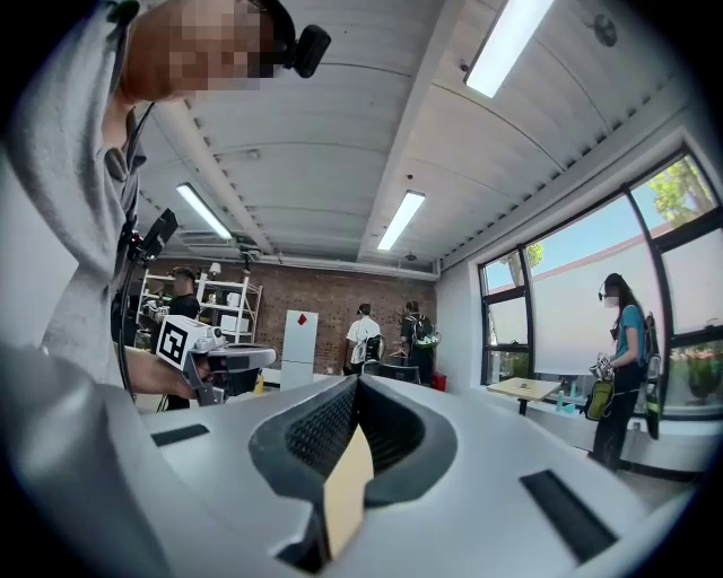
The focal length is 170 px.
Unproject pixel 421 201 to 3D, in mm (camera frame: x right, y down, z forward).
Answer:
(618, -926, 1539)

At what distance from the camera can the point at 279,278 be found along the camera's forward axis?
349.6 cm

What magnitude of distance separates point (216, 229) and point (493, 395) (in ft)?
15.955

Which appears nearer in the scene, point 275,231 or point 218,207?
point 218,207

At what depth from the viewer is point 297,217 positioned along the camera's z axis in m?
2.497

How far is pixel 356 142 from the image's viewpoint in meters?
1.303

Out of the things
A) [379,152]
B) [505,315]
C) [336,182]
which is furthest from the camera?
[505,315]

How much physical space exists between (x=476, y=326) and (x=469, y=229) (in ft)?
5.477

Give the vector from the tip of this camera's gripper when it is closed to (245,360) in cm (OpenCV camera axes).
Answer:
(-16.9, 5.0, 11.8)

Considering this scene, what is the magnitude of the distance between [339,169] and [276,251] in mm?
2700

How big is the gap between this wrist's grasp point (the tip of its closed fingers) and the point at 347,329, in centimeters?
346.9

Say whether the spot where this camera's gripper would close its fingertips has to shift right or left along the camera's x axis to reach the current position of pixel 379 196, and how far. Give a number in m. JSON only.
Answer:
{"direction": "right", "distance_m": 0.214}

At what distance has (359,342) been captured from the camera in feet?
8.421

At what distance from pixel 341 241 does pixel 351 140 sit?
1959 mm

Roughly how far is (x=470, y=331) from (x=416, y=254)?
6.136 ft

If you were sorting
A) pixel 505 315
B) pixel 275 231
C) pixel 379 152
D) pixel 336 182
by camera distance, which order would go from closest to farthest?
pixel 379 152 → pixel 336 182 → pixel 505 315 → pixel 275 231

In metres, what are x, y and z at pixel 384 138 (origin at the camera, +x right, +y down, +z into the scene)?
(0.222, -1.416, 1.231)

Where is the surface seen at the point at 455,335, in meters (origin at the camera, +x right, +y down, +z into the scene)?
(1.870, 0.826, 3.045)

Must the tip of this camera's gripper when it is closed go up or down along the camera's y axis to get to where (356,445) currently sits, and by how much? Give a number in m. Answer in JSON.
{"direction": "down", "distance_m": 0.643}

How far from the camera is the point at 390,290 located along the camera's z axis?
12.418 ft

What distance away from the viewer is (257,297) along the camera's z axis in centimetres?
331.2

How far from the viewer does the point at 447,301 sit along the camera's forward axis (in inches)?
134.92

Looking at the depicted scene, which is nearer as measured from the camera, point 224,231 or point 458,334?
point 224,231

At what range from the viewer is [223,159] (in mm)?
1330

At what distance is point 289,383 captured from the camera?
2535 mm

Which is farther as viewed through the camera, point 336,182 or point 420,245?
point 420,245

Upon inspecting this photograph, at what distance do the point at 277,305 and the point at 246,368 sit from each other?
351.8 cm
